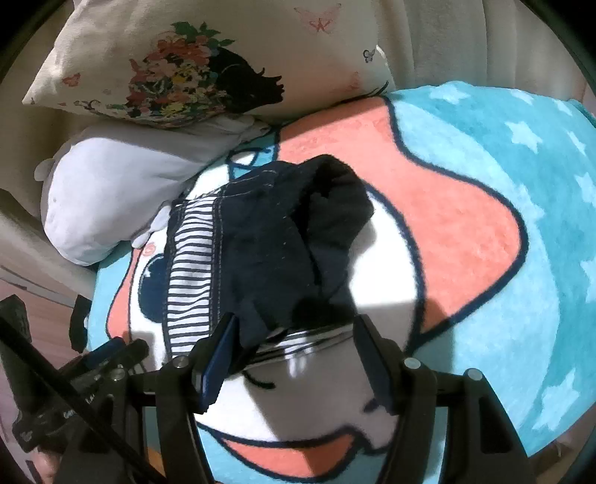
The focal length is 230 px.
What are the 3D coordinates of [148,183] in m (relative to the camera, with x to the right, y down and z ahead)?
(-0.185, -0.091, 0.238)

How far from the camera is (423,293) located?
0.450 ft

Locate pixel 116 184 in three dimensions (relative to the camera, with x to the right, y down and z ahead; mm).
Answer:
(-222, -89, 212)

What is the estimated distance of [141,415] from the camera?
5.6 centimetres

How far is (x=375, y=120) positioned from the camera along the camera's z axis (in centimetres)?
20.0

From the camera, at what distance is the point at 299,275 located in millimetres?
135

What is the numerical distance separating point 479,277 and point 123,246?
0.488 m

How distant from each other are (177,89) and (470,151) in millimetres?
282

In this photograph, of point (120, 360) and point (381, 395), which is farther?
point (120, 360)

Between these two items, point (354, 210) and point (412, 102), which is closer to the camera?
point (354, 210)

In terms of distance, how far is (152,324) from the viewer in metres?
0.228

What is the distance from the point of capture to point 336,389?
134 mm

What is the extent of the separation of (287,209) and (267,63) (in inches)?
5.60

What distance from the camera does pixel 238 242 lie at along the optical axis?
0.157 metres

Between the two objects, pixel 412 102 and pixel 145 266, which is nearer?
pixel 412 102

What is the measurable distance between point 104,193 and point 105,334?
8.87 inches

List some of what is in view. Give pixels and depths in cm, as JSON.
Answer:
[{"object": "dark navy pants", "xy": [268, 253], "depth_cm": 14.3}, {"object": "cartoon blanket", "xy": [466, 231], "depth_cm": 13.8}, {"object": "striped white panel", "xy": [190, 268], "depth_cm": 15.7}, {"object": "floral cushion", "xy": [209, 75], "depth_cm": 14.5}]

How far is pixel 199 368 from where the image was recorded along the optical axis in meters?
0.071
